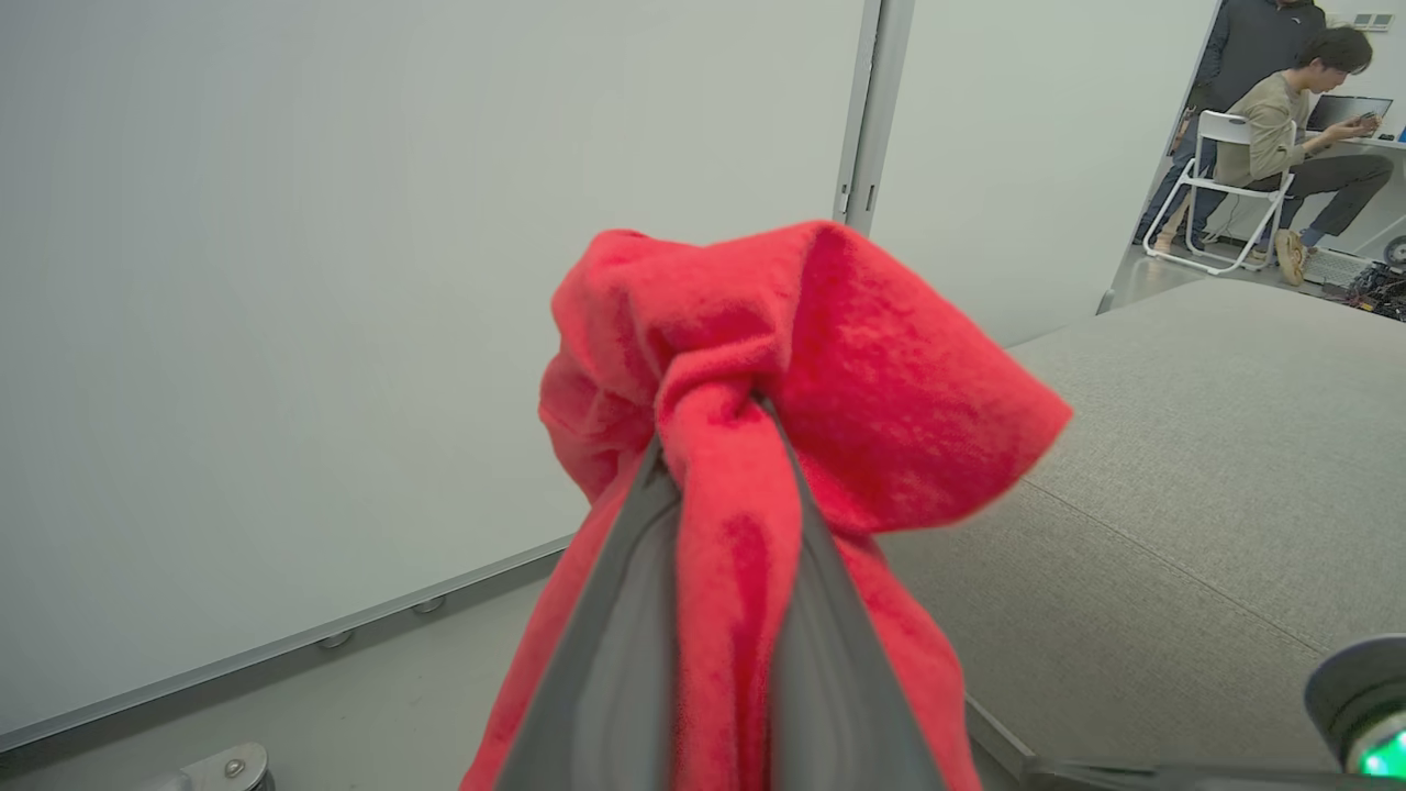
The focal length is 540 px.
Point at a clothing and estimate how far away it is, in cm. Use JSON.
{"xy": [1271, 106], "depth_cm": 203.6}
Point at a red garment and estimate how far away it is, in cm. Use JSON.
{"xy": [783, 314], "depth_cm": 8.8}
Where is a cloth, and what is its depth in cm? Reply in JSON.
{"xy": [1261, 31], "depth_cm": 205.5}
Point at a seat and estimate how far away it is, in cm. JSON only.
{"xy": [1223, 127], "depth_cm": 221.4}
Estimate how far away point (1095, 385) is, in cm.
52.5
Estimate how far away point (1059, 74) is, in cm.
81.7
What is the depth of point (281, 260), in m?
0.394
